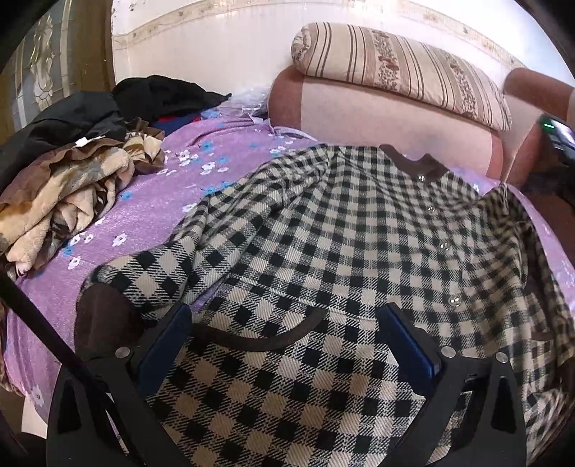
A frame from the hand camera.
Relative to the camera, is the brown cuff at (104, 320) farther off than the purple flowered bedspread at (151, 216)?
No.
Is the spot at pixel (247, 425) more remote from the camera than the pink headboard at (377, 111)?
No.
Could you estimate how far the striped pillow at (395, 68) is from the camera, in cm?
Roughly 41.5 centimeters from the viewpoint.
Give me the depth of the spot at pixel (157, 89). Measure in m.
It's about 0.510 meters away.
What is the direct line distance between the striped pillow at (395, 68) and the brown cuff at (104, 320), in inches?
29.0 inches
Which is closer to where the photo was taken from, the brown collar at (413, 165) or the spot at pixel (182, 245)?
I'd say the spot at pixel (182, 245).
